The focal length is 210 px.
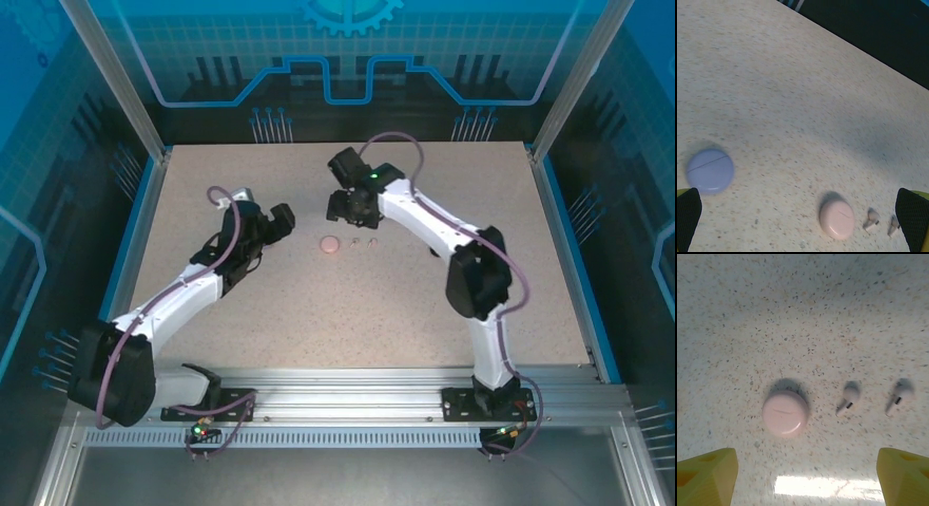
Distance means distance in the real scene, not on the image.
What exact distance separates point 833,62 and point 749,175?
0.286 meters

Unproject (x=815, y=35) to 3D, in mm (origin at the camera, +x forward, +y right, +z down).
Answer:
(428, 27, -189)

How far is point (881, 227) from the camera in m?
0.311

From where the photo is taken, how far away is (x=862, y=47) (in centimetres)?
49.1

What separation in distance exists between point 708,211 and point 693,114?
0.378 ft

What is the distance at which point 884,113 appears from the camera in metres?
0.432

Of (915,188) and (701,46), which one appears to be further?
(915,188)

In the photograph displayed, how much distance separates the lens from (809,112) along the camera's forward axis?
33.5 cm

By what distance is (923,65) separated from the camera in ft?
1.676

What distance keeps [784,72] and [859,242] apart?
28.2cm

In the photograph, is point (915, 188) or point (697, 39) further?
point (915, 188)

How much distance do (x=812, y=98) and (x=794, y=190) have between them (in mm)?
157

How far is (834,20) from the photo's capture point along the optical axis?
0.443 m

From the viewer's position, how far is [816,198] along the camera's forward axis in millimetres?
279

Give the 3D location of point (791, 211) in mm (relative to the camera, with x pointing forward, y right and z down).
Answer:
(255, -14, 108)

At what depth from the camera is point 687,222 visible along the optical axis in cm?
8.5

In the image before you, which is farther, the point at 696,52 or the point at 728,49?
the point at 728,49

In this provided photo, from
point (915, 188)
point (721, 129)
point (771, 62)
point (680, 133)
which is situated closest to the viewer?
point (680, 133)

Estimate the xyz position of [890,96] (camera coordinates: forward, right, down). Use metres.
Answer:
(0.470, 0.200, -0.067)

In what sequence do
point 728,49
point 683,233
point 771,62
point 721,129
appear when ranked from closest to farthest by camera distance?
1. point 683,233
2. point 721,129
3. point 728,49
4. point 771,62

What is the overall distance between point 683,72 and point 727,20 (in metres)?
0.129

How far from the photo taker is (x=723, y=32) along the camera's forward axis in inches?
12.48

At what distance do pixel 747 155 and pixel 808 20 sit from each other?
1.084ft
